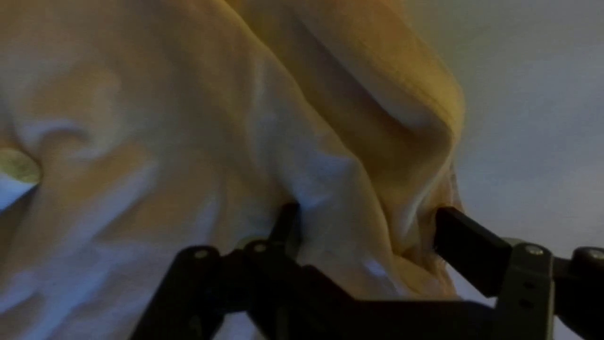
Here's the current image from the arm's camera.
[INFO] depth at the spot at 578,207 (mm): 159
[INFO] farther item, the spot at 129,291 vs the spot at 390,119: spot at 129,291
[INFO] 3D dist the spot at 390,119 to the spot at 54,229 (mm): 160
